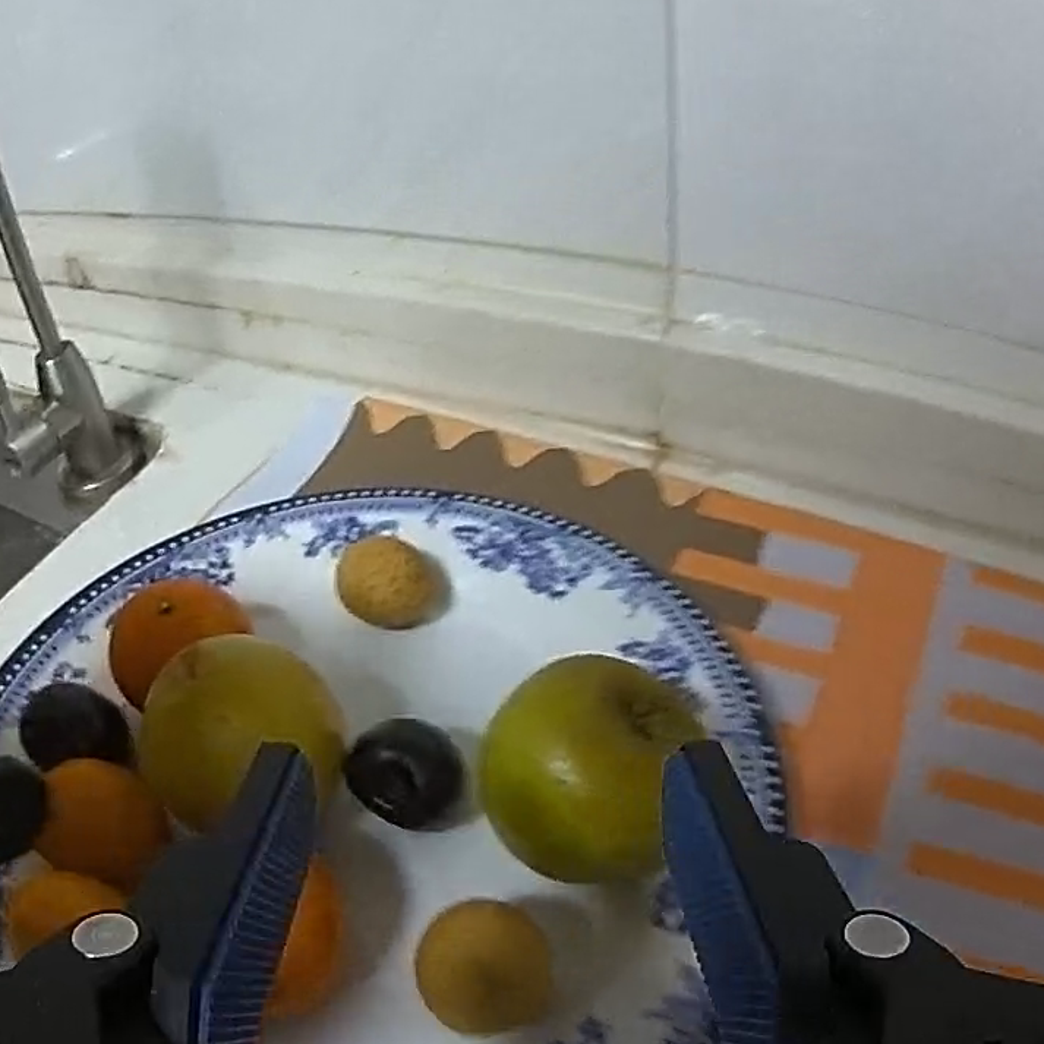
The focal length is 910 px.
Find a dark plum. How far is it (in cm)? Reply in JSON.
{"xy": [403, 769], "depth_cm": 19.7}
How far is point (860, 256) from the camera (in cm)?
25.0
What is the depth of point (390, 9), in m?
0.268
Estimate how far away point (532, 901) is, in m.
0.187
